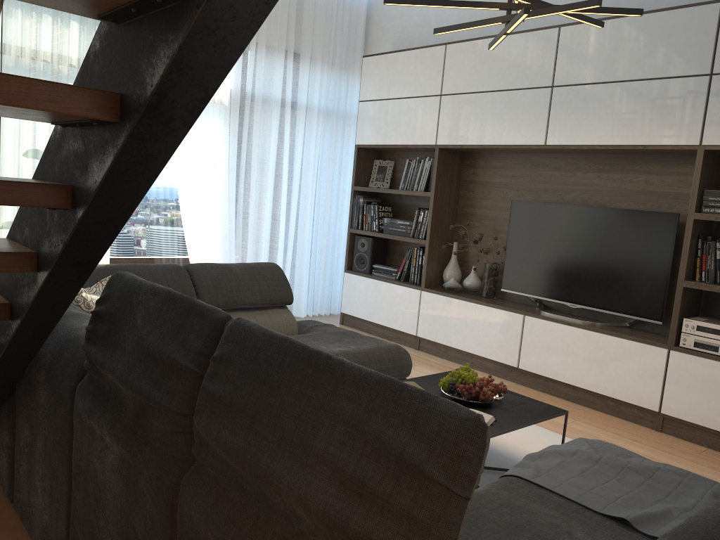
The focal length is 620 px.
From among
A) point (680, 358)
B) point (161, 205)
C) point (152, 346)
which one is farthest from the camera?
point (161, 205)

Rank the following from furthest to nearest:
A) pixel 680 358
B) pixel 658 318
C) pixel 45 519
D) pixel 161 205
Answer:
pixel 161 205, pixel 658 318, pixel 680 358, pixel 45 519

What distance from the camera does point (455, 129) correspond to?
4842 mm

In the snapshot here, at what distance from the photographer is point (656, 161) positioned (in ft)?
13.2

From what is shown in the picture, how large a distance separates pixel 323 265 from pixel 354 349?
2783mm

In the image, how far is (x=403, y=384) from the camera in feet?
2.94

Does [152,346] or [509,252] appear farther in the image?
[509,252]

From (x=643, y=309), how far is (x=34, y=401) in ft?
11.4

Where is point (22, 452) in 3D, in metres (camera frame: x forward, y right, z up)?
(2.14, -1.16, -0.63)

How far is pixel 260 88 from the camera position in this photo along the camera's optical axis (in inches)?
211

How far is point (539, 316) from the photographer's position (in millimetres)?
4332

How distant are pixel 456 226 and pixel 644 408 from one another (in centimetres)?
212

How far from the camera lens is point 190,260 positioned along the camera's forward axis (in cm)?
495

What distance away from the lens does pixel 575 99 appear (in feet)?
13.4

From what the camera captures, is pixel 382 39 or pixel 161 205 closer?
pixel 161 205

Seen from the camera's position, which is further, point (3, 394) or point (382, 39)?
point (382, 39)

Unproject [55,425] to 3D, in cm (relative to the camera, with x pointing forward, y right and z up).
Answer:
(185, -90, -46)

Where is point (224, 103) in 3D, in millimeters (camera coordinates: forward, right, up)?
(5149, -1118, 1373)

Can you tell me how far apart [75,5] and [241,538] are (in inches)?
36.3

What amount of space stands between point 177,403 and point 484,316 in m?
3.63

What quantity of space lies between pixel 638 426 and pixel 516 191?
1.93 metres

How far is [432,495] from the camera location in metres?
0.78

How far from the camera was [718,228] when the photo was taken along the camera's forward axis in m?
3.76
